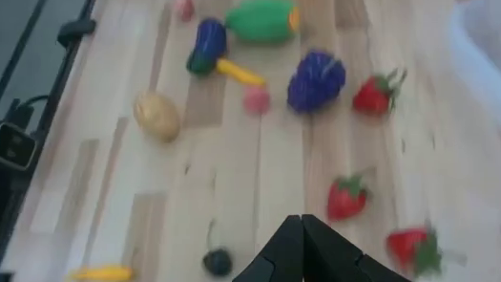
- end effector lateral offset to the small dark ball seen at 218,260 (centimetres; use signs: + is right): -5.5
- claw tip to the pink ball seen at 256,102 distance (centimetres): 23.4
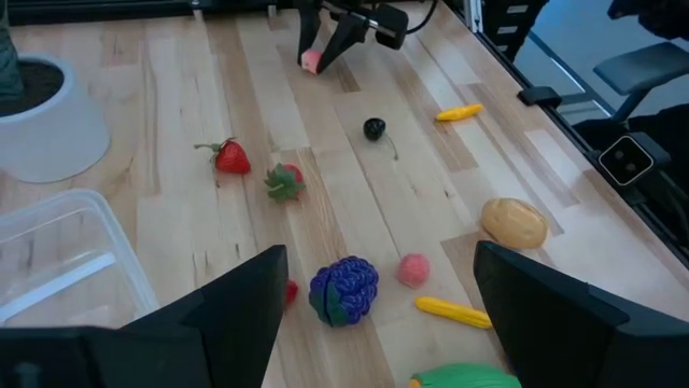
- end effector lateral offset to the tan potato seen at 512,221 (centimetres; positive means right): 13.8
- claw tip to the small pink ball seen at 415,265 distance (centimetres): 19.2
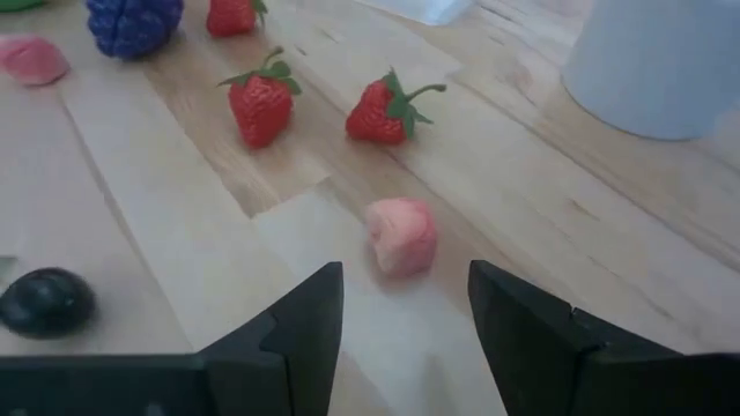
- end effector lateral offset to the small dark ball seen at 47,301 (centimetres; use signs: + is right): -11.7
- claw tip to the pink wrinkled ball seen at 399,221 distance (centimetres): 4.0
